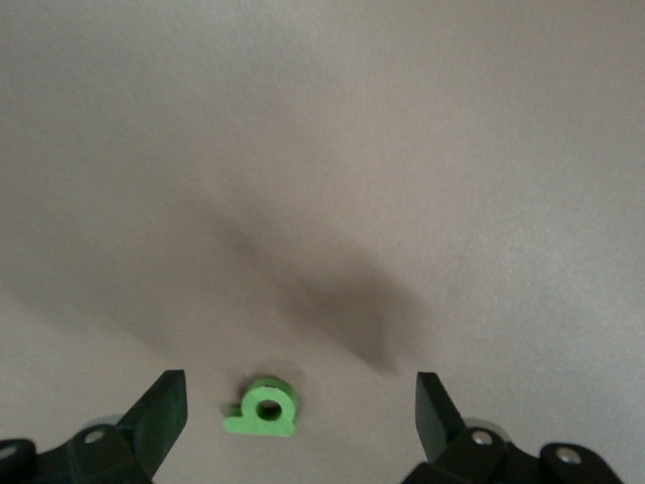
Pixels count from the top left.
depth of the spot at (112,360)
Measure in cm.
Approximately 18.0 cm.
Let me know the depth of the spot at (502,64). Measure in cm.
Its depth is about 14.3 cm.
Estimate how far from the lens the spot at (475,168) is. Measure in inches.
5.9 in or so.
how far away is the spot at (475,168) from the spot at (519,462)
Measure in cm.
Roughly 10.0 cm in a straight line.
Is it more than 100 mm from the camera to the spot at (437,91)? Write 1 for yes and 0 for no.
1
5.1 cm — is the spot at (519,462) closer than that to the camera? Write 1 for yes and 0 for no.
0
